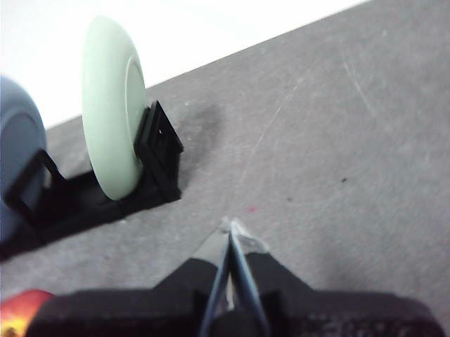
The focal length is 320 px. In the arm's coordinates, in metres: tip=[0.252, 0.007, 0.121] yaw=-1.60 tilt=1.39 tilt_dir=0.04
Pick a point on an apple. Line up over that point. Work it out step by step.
Apple: pixel (19, 309)
Where the gripper would land: below the picture
Error right in the picture ≈ -0.181 m
Error up in the picture ≈ 0.037 m
Picture right, in the arm's axes = (cos(yaw), sin(yaw)) = (cos(-1.60), sin(-1.60)) = (-0.029, -1.000)
Picture up, in the arm's axes = (-sin(yaw), cos(yaw)) = (1.000, -0.029)
Move = error right * picture right + error up * picture up = -0.181 * (-0.029, -1.000) + 0.037 * (1.000, -0.029) = (0.042, 0.180) m
Target = tip + move = (0.252, 0.007) + (0.042, 0.180) = (0.294, 0.187) m
Distance to move = sqrt(0.042^2 + 0.180^2) = 0.185 m
Lined up to begin with (within 0.02 m)? 0.185 >= 0.02, so no
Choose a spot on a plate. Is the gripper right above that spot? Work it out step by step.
Plate: pixel (114, 97)
Where the gripper would land: below the picture
Error right in the picture ≈ -0.100 m
Error up in the picture ≈ 0.173 m
Picture right, in the arm's axes = (cos(yaw), sin(yaw)) = (cos(-1.60), sin(-1.60)) = (-0.029, -1.000)
Picture up, in the arm's axes = (-sin(yaw), cos(yaw)) = (1.000, -0.029)
Move = error right * picture right + error up * picture up = -0.100 * (-0.029, -1.000) + 0.173 * (1.000, -0.029) = (0.176, 0.095) m
Target = tip + move = (0.252, 0.007) + (0.176, 0.095) = (0.428, 0.102) m
Distance to move = sqrt(0.176^2 + 0.095^2) = 0.200 m
Lined up (within 0.02 m)? 0.200 >= 0.02, so no
